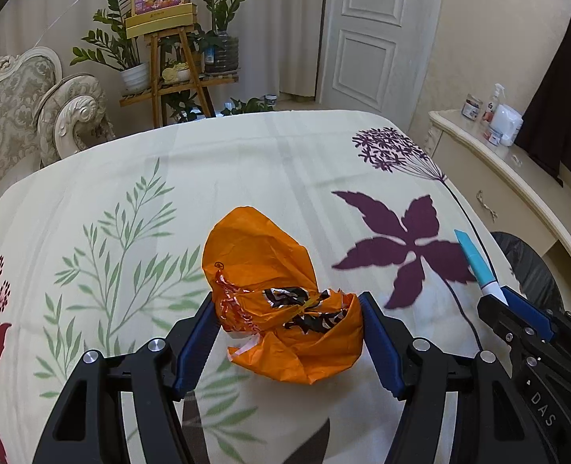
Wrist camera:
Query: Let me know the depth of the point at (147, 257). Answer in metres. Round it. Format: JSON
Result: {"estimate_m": 0.17}
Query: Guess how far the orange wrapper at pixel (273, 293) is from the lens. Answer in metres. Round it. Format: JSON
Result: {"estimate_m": 0.09}
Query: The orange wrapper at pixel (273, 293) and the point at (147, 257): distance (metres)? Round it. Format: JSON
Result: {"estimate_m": 0.13}
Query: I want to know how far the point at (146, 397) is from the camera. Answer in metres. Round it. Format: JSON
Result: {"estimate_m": 0.05}
